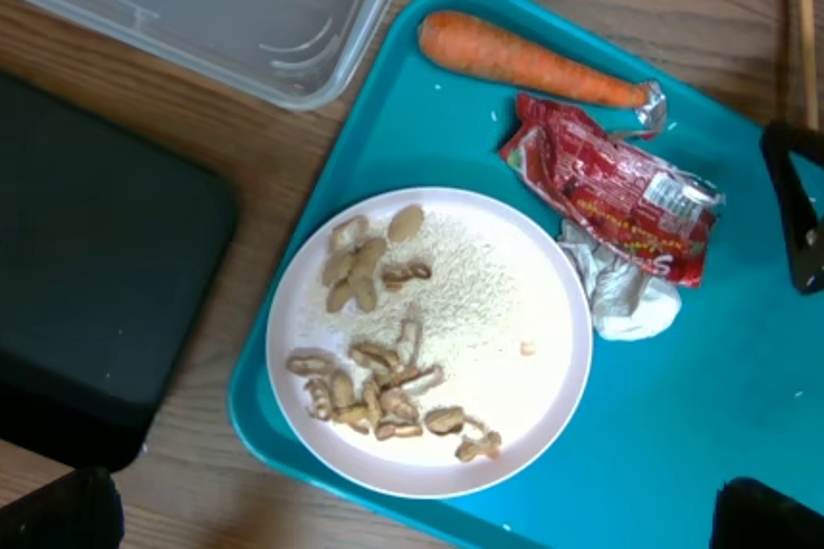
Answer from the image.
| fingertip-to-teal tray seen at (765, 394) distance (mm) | 374 |
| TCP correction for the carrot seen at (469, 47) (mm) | right: 26 / up: 40 |
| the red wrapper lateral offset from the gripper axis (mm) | right: 120 |
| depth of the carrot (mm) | 319 |
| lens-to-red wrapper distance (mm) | 348 |
